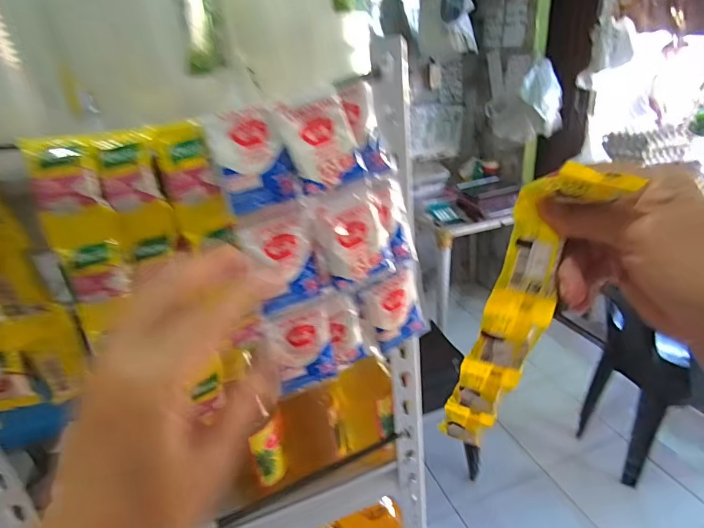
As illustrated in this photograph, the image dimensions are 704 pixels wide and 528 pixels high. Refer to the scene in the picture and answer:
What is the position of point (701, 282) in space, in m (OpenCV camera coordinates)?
(0.169, 0.009, 0.208)

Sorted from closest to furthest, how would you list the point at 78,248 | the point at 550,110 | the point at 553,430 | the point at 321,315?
the point at 78,248, the point at 321,315, the point at 553,430, the point at 550,110

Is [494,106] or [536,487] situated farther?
[494,106]

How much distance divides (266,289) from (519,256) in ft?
0.577

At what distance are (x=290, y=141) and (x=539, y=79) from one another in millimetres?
2088

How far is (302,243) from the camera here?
1.069ft

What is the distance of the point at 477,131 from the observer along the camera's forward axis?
2.511 metres

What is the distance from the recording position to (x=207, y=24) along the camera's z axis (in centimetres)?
30.6

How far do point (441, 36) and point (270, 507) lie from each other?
2325 mm

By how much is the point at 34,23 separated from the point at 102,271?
171mm

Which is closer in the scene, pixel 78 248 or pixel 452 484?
pixel 78 248

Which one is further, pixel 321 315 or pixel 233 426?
pixel 321 315

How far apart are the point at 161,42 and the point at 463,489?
173.6 cm

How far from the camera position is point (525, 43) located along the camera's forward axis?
2.092 meters

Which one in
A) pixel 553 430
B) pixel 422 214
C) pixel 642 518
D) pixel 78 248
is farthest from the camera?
pixel 422 214

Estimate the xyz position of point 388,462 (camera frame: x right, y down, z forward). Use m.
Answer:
(0.043, 0.230, 0.497)

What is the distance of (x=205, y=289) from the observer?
0.695 feet

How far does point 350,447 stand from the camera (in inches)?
19.89

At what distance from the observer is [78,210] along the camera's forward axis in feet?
0.890

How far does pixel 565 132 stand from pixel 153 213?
89.97 inches

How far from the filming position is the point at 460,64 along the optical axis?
2.331 meters

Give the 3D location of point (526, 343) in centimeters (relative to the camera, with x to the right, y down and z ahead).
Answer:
(11.2, 5.1, 27.4)

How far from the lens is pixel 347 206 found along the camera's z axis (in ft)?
1.104
